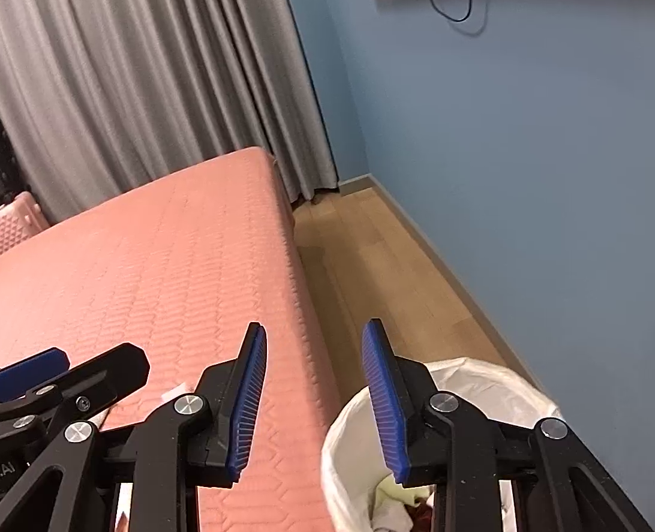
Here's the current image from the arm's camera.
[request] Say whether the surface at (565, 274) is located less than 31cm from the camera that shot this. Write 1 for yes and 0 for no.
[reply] 0
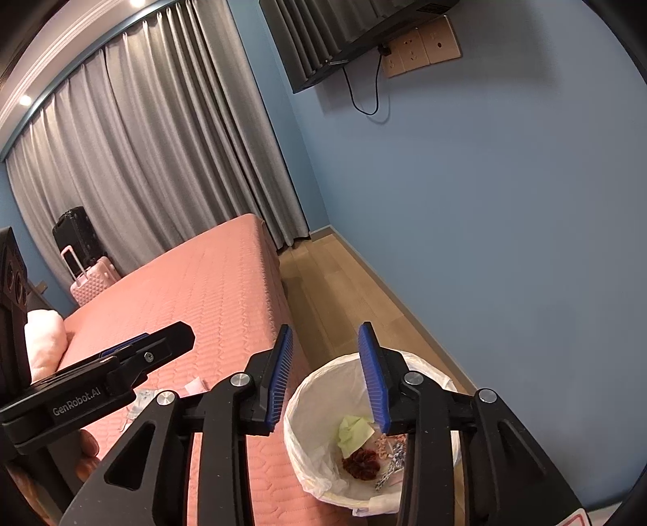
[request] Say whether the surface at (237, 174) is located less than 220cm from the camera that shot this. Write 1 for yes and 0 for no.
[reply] 1
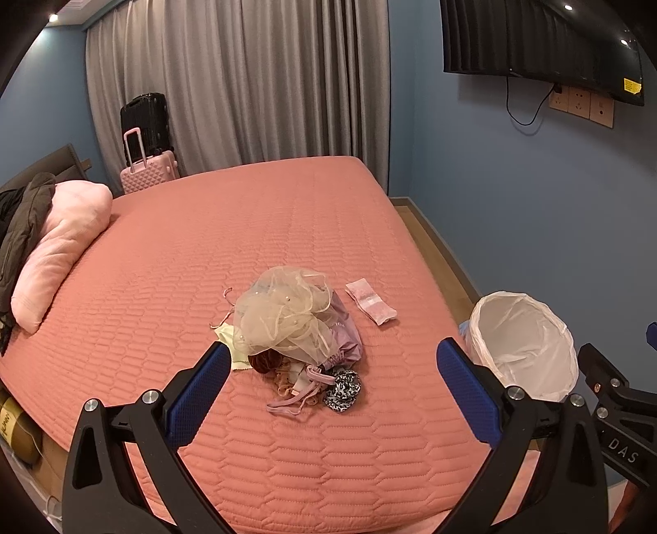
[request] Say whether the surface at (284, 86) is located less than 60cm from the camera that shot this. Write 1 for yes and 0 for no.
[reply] 0
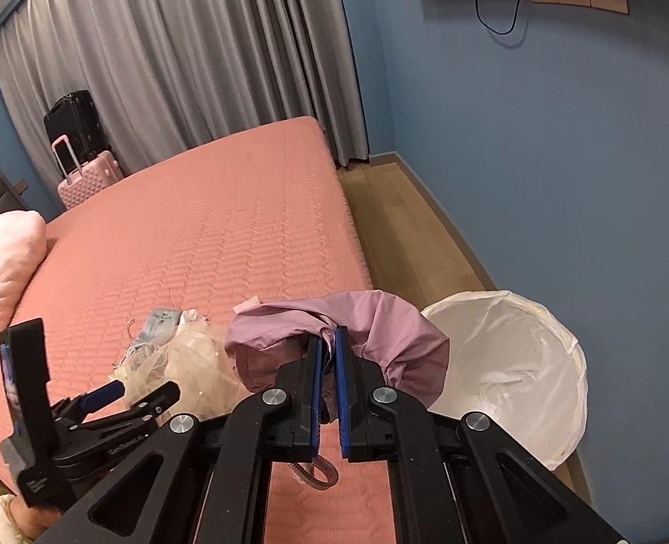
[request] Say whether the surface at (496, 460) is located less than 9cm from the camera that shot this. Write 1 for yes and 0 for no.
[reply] 1
